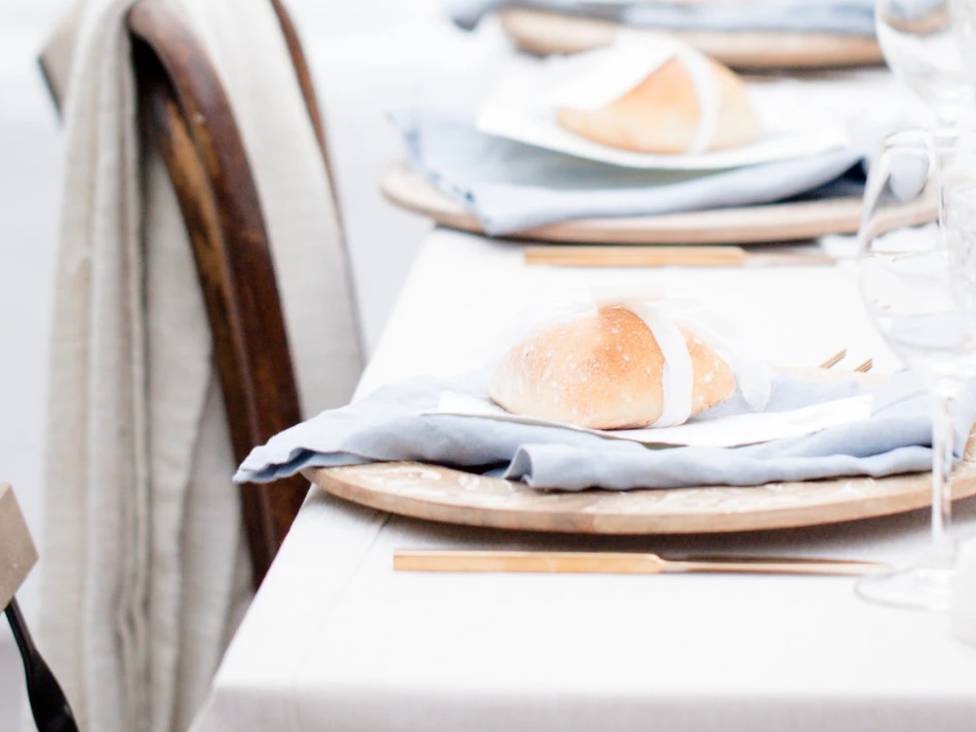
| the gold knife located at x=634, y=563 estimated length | 0.21 m |
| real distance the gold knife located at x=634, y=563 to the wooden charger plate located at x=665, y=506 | 0.04 m |
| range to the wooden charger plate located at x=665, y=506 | 1.70 m |
